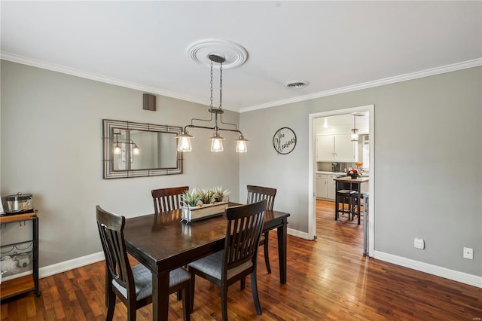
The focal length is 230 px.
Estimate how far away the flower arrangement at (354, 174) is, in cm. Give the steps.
Edges: (346, 174), (359, 174)
Real span ≈ 29.4 cm
Span in the image = 359 − 346 = 13 px
Distance from the camera = focal length × real span ÷ span in the image = 230 × 29.4 ÷ 13 = 520.2 cm
